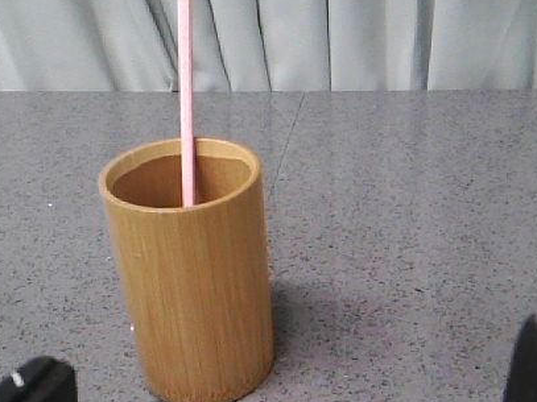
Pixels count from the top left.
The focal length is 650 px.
Which sideways move, left or right, lines the gripper up with the bamboo cylinder seen at 191,262? -> left
Would a 7.5 cm advance along the gripper axis move the fingertips beyond the level of the bamboo cylinder seen at 191,262? -> no
